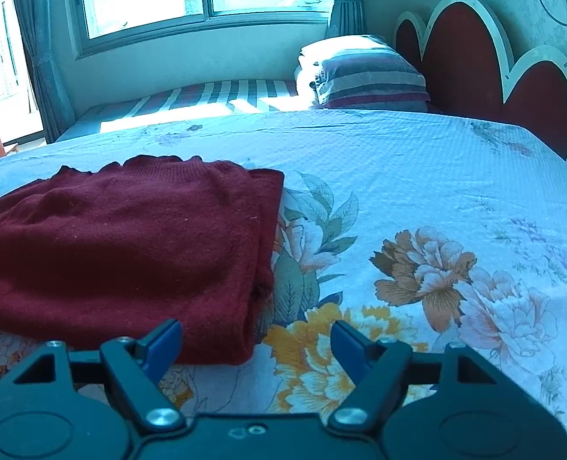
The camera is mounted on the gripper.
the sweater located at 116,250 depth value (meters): 0.23
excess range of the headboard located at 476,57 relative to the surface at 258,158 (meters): 0.54
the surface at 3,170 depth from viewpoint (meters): 0.47
